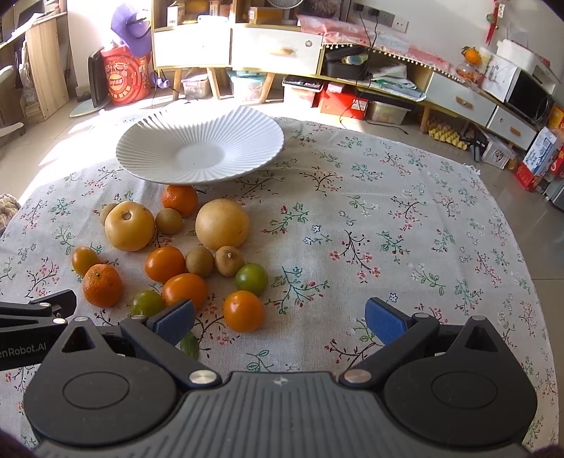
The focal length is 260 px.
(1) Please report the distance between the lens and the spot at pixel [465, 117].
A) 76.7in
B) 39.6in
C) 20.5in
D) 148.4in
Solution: B)
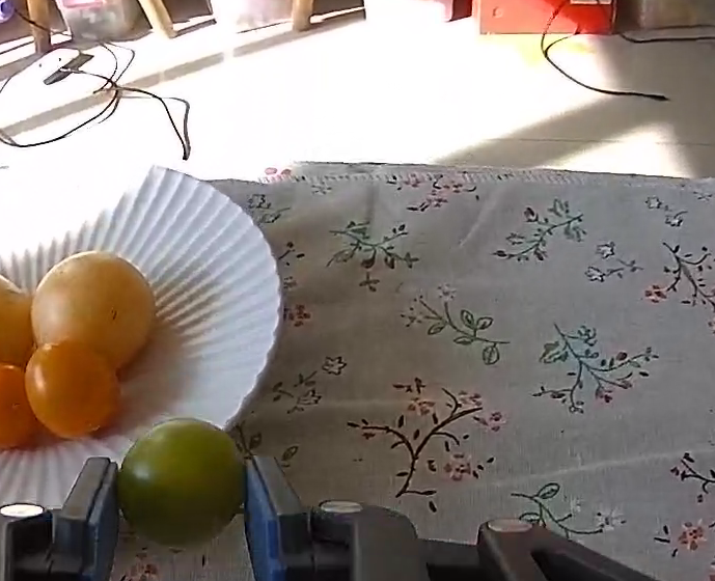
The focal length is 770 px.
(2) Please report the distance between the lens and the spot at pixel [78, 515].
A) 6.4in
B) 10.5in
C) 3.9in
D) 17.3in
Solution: C)
